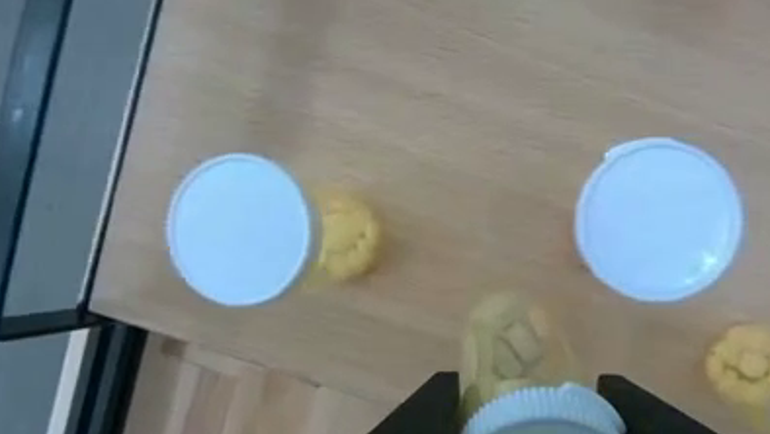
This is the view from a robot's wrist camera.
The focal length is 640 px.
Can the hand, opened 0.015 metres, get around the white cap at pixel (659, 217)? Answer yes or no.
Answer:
No.
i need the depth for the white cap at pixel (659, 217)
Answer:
The distance between the lens and the white cap at pixel (659, 217) is 0.101 metres.
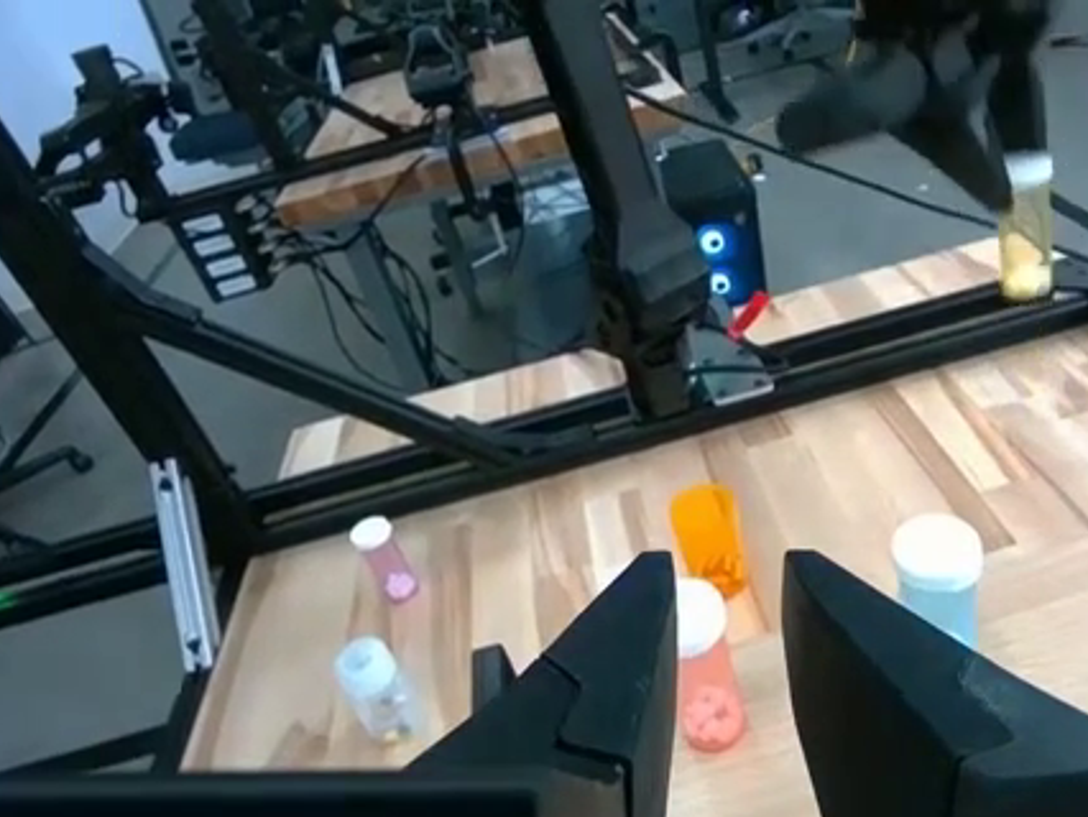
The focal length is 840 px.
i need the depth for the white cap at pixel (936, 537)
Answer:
The distance between the lens and the white cap at pixel (936, 537) is 0.254 metres.
